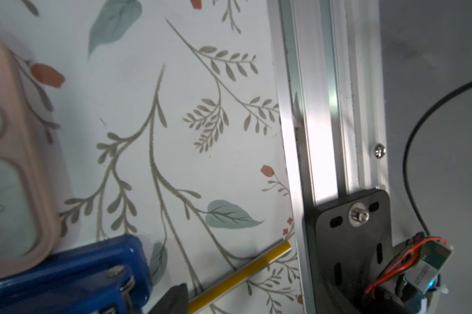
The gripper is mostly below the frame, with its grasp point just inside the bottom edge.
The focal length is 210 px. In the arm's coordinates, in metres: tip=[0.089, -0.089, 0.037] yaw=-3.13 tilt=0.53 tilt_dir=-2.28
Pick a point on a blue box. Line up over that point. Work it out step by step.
Blue box: at (60, 285)
Going straight down, the gripper lands at: (240, 268)
Offset right in the picture ≈ -0.074 m
Offset up in the picture ≈ 0.014 m (measured in the arm's xy plane; from this camera angle, the point appears below the landing spot)
Picture right, in the arm's axes = (cos(yaw), sin(yaw)) = (cos(-3.13), sin(-3.13)) = (-1.000, -0.012)
Picture up, in the arm's axes = (-sin(yaw), cos(yaw)) = (0.012, -1.000)
Move = offset right * picture right + offset up * picture up = -0.074 * (-1.000, -0.012) + 0.014 * (0.012, -1.000) = (0.074, -0.013) m
New position = tip + move = (0.089, -0.089) + (0.074, -0.013) = (0.163, -0.102) m
Distance to move = sqrt(0.074^2 + (-0.013)^2) = 0.075 m
Lined up already (within 0.02 m)? 0.075 >= 0.02, so no
